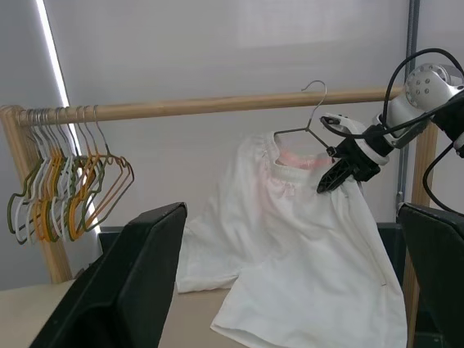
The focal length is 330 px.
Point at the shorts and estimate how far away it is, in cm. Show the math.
Pixel: (286, 245)
Edges: (203, 210), (405, 318)
Size in the image = √((405 − 203)² + (318 − 210)²) = 229 px
True size ≈ 38.2 cm
Distance = focal length × true size / size in the image = 330 × 38.2 / 229 = 55.0 cm
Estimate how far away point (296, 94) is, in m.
0.602
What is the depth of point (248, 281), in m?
0.561
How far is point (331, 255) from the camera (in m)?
0.534
